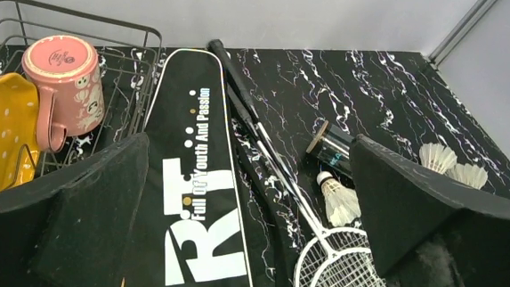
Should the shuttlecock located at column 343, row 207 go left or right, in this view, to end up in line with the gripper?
Left

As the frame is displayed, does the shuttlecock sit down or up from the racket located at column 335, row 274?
Up

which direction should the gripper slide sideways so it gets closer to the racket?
Right

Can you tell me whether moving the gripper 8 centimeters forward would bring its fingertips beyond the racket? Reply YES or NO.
YES

